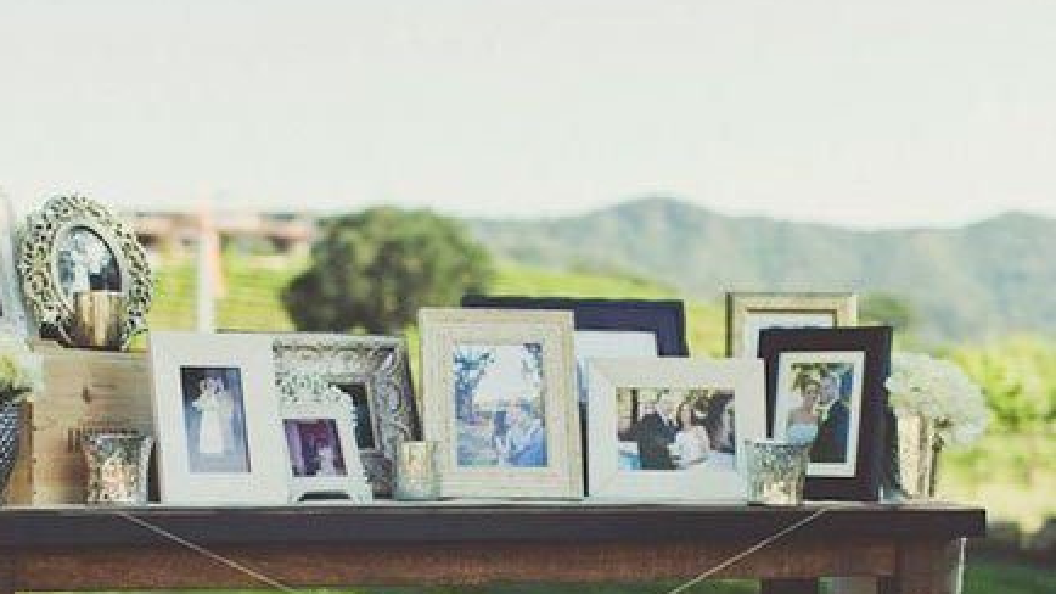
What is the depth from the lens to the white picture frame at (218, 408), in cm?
352.9
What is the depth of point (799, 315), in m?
4.082
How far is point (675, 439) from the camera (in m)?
3.805
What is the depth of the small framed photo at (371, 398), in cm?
373.8
